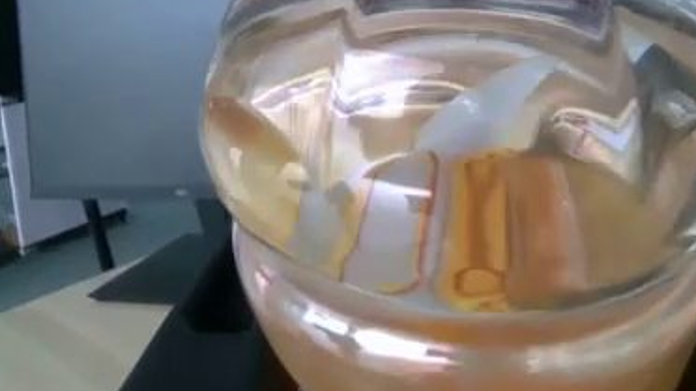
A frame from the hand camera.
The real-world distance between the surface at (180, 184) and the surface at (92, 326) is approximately 8 inches.
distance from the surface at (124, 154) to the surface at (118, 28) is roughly 7 inches
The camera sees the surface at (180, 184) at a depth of 32 inches.
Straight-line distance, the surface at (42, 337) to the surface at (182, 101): 12 inches.
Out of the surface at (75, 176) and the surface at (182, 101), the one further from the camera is the surface at (75, 176).
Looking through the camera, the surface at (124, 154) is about 34 inches away.
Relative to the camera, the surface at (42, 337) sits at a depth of 29 inches.
